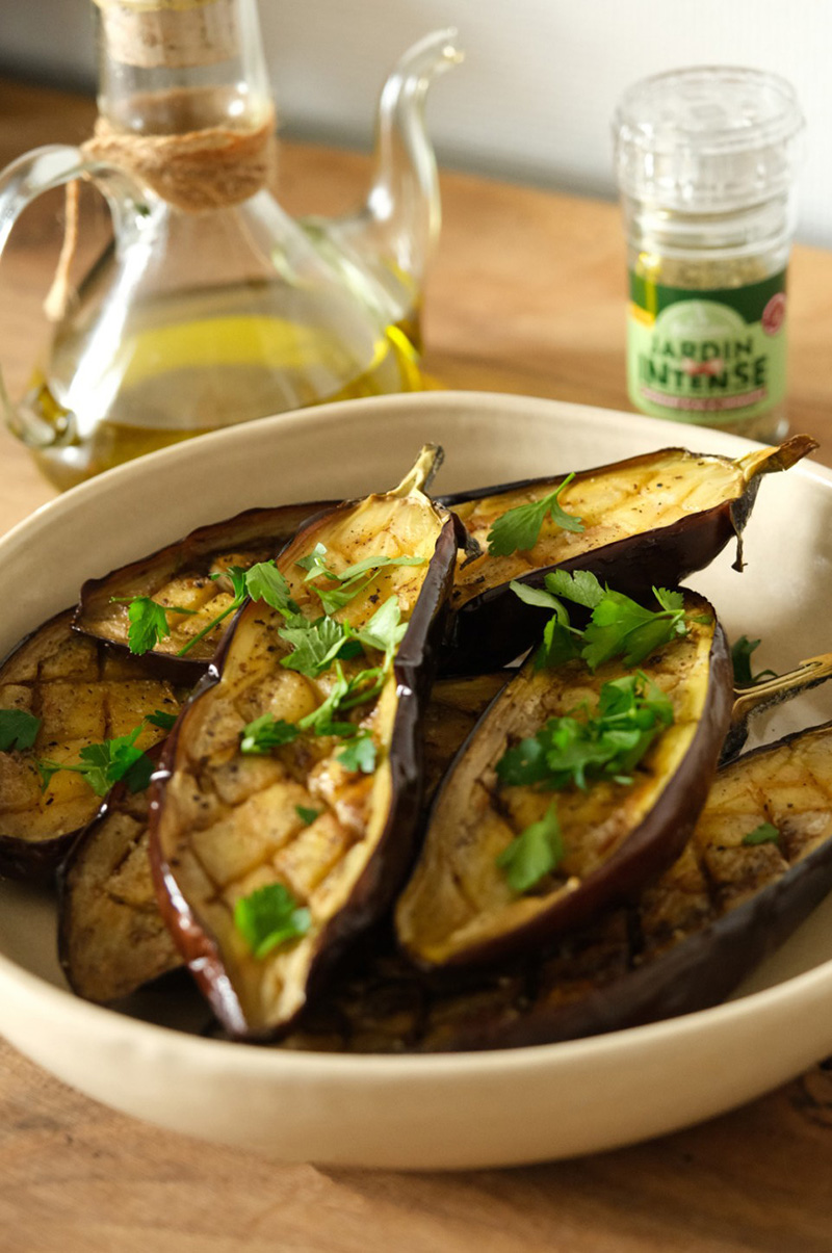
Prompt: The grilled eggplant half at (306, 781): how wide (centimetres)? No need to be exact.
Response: 5 centimetres

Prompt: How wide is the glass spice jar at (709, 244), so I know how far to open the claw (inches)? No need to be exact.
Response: 2 inches

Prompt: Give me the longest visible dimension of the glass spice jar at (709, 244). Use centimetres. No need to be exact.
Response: 11 centimetres

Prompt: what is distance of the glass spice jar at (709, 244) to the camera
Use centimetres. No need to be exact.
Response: 65 centimetres

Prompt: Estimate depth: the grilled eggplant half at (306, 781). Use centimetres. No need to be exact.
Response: 45 centimetres

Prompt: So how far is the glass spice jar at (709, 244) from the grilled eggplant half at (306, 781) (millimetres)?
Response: 277 millimetres

